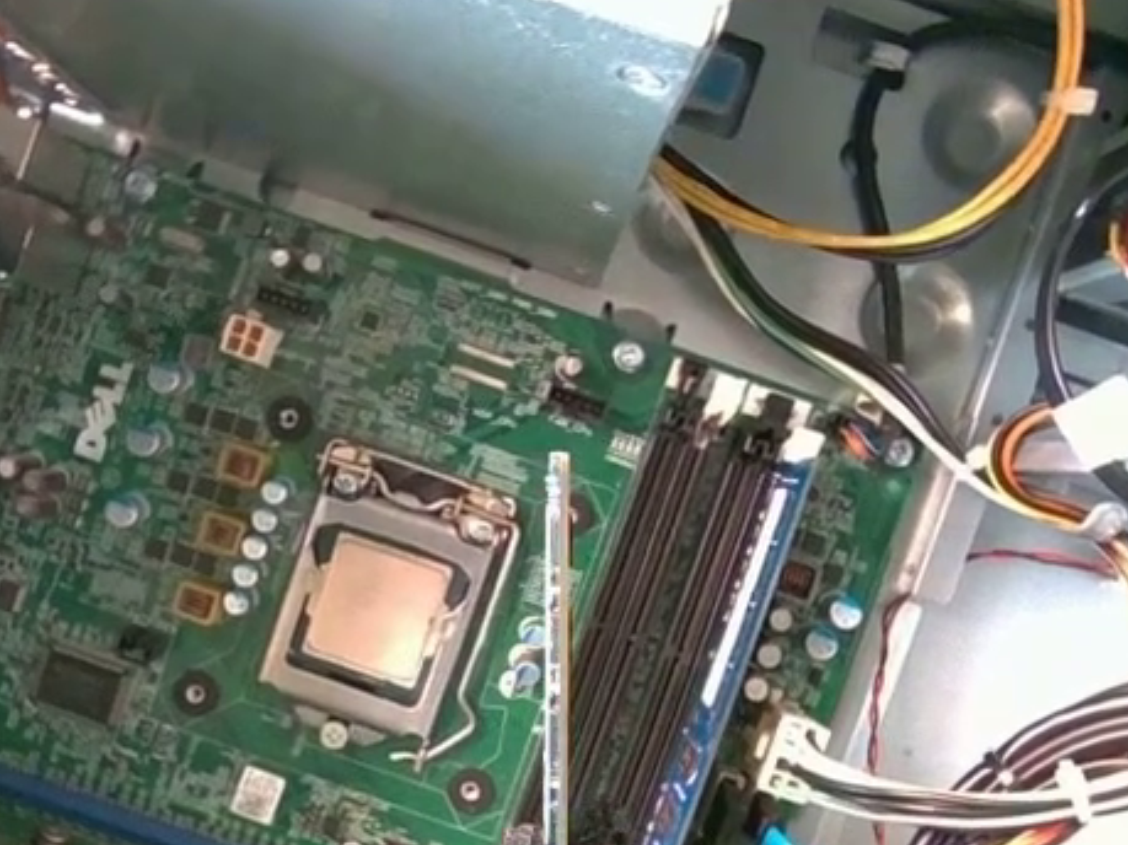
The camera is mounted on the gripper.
What width must the gripper clear to close on the CPU socket? Use a full sentence. -> A grasp on the CPU socket requires a jaw opening of about 2.0 inches.
Where along the depth axis is the CPU socket, counting from the camera? Use a full sentence. -> The picture puts the CPU socket at a depth of 9.7 inches.
